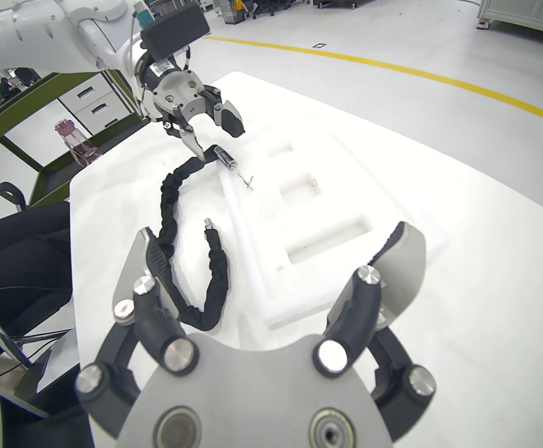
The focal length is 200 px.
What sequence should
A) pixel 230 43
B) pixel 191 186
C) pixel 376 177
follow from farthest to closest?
1. pixel 230 43
2. pixel 191 186
3. pixel 376 177

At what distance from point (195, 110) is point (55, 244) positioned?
0.520 meters

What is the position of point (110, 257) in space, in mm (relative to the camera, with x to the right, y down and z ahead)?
(-276, 74, 357)

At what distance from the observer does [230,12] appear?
10.070ft

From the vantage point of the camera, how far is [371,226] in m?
0.232

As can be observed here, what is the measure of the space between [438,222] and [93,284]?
1.730 ft

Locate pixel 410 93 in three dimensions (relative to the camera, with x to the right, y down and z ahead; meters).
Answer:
(0.959, -0.803, 1.239)

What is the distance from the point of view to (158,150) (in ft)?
1.618

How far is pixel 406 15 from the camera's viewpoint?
1.923m

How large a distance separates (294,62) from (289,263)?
7.306ft

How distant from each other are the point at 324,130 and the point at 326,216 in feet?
0.582

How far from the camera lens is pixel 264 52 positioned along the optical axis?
7.095ft

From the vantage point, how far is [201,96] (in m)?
0.293

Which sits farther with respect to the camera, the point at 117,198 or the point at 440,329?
the point at 117,198

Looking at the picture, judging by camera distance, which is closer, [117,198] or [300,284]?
[300,284]

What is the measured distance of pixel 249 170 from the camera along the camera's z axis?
33.2 centimetres

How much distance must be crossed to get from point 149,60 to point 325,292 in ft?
1.241

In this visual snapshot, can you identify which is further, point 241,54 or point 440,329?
point 241,54

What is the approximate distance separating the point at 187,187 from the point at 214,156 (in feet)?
0.317

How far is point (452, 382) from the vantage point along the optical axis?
161mm

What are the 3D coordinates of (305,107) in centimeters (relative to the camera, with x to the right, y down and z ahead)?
(8.8, -23.1, 42.2)

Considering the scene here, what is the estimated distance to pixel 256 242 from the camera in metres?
0.261

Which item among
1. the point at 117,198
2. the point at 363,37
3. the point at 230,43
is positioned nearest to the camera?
the point at 117,198
